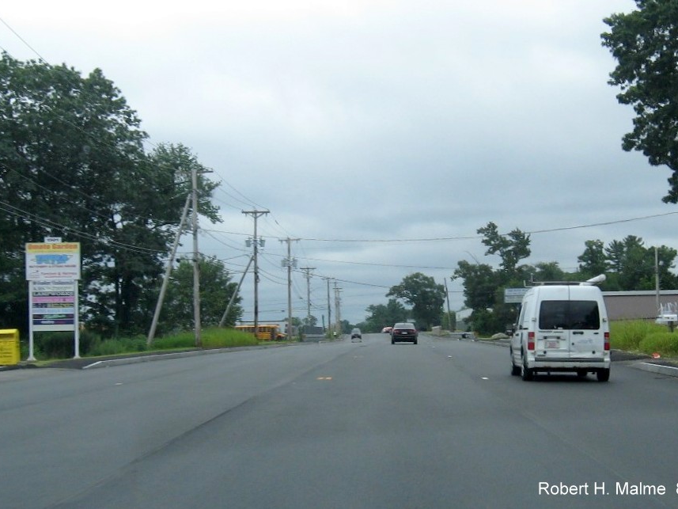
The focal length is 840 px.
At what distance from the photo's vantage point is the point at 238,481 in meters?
8.33

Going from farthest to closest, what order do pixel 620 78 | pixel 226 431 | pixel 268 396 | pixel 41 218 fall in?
pixel 41 218 → pixel 620 78 → pixel 268 396 → pixel 226 431

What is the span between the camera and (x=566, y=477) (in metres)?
8.31

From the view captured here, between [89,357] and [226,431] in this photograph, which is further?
[89,357]

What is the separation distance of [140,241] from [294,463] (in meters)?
53.3

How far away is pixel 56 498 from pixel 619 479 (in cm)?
537

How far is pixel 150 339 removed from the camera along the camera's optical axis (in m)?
49.4

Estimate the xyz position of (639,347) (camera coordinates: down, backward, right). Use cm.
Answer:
(353, -3163, 1138)

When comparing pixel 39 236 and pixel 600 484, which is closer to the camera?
pixel 600 484

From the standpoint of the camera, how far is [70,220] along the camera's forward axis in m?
55.7

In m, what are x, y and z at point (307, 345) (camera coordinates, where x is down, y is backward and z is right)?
(7.31, -67.27, -2.54)

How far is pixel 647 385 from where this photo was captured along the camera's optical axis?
60.8ft

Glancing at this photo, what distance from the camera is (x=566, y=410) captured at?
1380 cm

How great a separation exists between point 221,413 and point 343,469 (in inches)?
210

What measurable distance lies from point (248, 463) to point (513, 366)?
561 inches

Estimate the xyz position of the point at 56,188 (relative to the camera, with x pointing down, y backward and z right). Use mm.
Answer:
(-4352, -55625, -18716)

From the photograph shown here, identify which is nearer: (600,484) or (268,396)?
(600,484)

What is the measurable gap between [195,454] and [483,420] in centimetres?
470

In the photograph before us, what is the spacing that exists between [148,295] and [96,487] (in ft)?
193

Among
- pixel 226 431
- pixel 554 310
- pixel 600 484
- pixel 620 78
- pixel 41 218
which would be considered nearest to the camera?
pixel 600 484

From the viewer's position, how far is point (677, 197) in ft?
94.5

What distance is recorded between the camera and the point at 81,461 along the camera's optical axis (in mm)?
9574

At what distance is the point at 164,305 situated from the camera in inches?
3023
